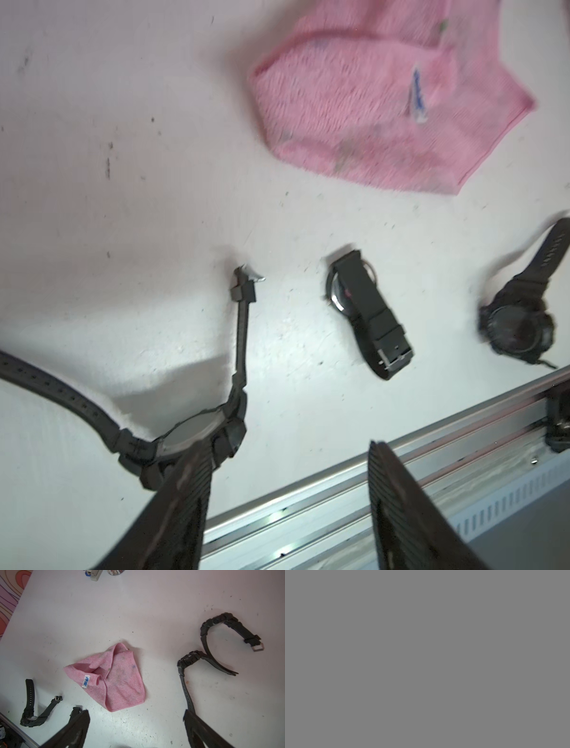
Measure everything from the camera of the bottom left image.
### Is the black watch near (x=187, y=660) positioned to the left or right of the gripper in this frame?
Pretty sure it's right.

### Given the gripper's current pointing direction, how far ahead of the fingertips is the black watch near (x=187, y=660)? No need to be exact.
0.13m forward.

